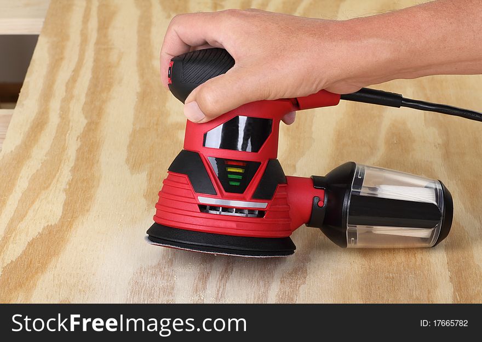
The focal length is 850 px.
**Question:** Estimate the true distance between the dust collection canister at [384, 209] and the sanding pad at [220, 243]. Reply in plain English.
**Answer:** My estimate is 14.1 cm.

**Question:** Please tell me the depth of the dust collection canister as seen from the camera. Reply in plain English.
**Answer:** Approximately 70.7 cm.

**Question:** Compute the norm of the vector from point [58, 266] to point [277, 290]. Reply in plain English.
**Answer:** About 18.9 cm, straight-line.

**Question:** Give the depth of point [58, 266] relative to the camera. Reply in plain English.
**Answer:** Point [58, 266] sits about 72.8 cm away.

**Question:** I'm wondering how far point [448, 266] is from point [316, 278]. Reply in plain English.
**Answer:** I'd say 11.7 cm.

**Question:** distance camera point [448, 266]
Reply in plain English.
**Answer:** Its depth is about 73.6 cm.

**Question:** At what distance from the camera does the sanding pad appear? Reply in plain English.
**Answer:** It's about 68.1 cm away.

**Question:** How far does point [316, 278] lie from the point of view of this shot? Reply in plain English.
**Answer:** That's 72.2 cm.

